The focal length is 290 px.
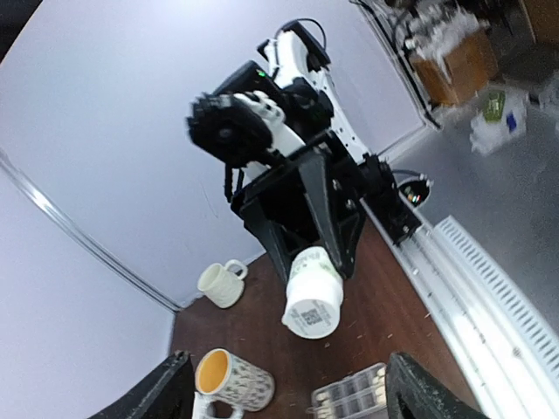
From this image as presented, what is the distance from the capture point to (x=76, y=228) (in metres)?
0.780

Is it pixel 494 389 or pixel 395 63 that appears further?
pixel 395 63

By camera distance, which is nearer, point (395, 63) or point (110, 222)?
point (395, 63)

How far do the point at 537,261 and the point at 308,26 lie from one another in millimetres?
657

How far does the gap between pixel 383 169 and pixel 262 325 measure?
1.376ft

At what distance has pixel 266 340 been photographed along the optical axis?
23.28 inches

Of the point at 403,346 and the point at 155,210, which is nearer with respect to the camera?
the point at 403,346

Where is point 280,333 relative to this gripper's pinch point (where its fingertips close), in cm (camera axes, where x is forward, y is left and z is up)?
(48.6, 1.5, -18.8)

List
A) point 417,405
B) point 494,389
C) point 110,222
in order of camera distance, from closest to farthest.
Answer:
1. point 417,405
2. point 494,389
3. point 110,222

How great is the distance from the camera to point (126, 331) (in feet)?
2.449

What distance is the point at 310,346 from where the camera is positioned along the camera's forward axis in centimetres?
51.1

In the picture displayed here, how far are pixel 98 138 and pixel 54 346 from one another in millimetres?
551

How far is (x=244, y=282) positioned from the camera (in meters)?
0.795

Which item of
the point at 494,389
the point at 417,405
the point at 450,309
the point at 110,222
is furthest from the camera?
the point at 110,222

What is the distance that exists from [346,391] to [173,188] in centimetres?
64.8

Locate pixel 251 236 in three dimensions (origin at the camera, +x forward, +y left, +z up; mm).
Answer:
(870, 108, -57)

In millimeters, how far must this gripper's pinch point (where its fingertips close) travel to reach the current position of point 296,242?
135

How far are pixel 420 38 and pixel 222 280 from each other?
2.670 ft

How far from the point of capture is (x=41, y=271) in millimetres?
609

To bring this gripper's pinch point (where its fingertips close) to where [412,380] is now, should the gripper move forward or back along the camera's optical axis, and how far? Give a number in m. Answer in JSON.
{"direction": "back", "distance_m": 0.020}

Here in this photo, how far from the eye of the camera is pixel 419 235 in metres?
0.518

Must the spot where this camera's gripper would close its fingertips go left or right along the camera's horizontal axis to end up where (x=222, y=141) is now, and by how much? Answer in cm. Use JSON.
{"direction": "left", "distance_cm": 4.1}

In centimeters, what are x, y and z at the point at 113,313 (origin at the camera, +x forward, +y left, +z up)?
(74.7, 52.4, -28.8)

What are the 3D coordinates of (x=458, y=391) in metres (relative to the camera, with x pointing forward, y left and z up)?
(0.295, -0.224, -0.227)

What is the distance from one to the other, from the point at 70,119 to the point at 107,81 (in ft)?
0.525

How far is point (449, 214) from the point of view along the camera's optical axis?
1.637ft

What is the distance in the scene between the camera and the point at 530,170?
41.5 centimetres
